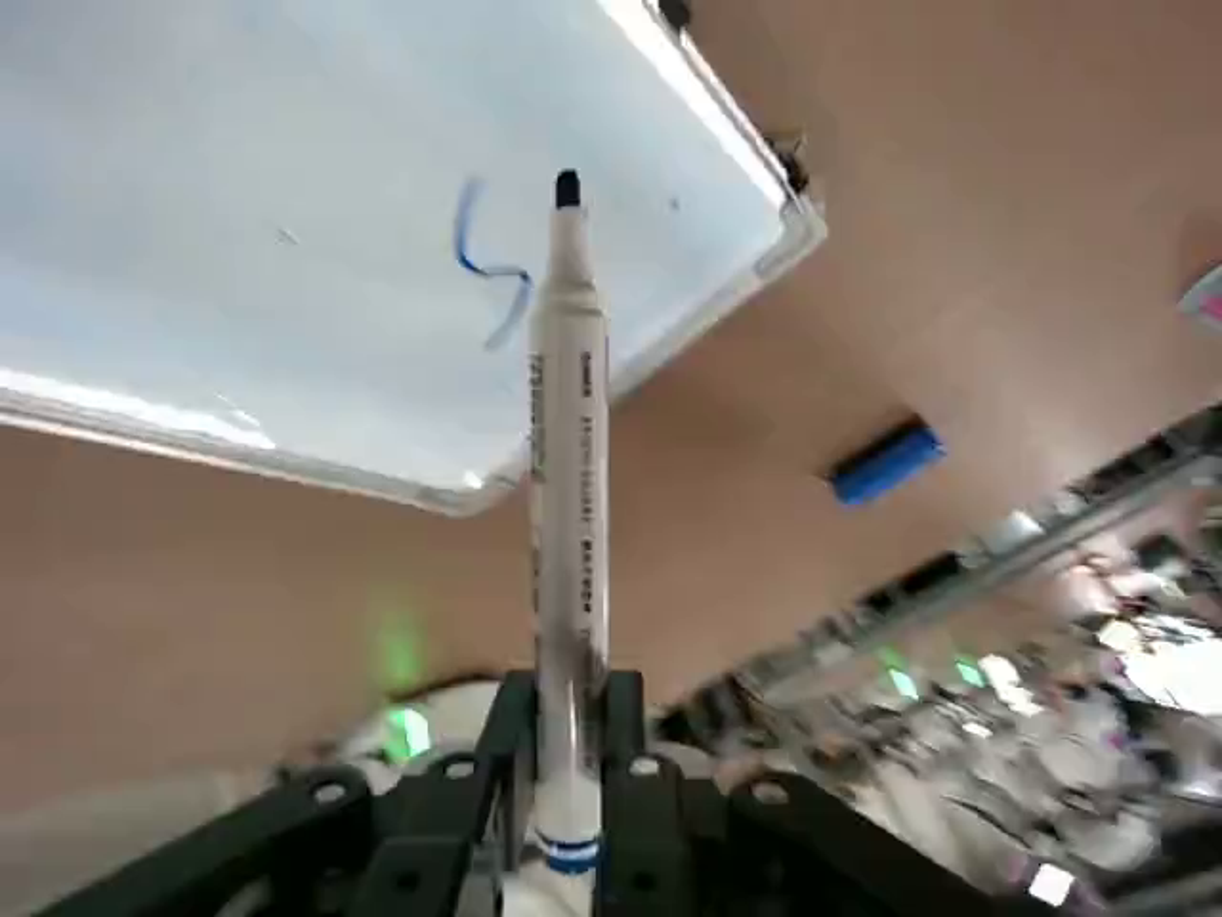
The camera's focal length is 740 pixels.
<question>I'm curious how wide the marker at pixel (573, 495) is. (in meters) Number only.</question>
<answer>0.015</answer>
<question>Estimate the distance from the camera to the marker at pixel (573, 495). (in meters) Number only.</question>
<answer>0.138</answer>
